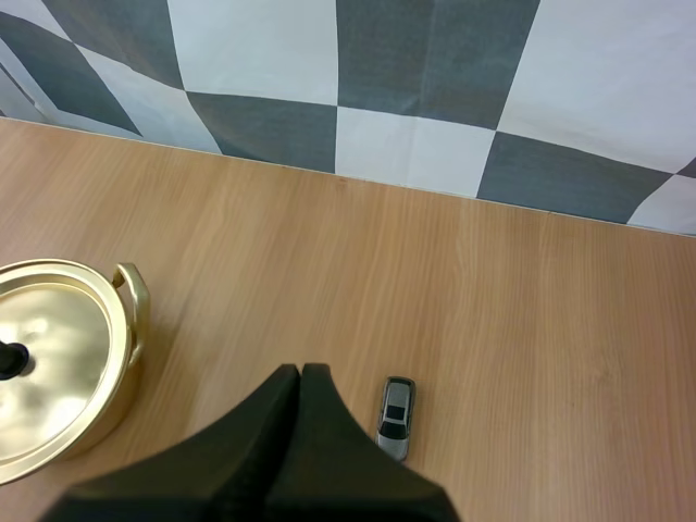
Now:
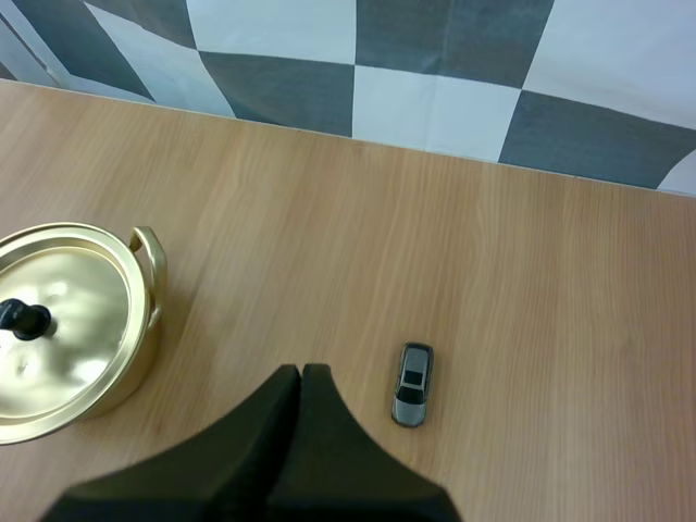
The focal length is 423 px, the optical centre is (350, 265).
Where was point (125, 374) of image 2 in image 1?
[104, 413]
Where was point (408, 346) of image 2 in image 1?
[390, 380]
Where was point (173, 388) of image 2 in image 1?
[153, 426]
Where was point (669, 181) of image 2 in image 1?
[637, 216]
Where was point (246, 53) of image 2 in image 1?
[232, 94]
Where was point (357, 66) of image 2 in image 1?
[339, 107]
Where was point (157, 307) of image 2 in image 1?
[138, 343]
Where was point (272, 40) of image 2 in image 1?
[257, 82]
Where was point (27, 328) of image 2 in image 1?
[4, 368]
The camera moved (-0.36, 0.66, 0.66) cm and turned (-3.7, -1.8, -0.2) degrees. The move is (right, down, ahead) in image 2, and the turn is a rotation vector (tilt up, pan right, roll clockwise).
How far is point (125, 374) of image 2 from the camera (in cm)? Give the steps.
Match in image 1: (104, 413)
Lens distortion: small
With the camera's turn undone = (104, 413) rotated by (3.7, 1.8, 0.2) degrees = (126, 380)
Disparity in y = 380 - 374 = 6 px, too small to triangulate
Depth ≈ 31.2 cm
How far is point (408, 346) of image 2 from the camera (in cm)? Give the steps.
Match in image 1: (390, 380)
Lens distortion: small
With the camera's turn undone = (390, 380) rotated by (3.7, 1.8, 0.2) degrees = (402, 352)
Disparity in x = 402 - 408 = -6 px, too small to triangulate
Depth ≈ 34.7 cm
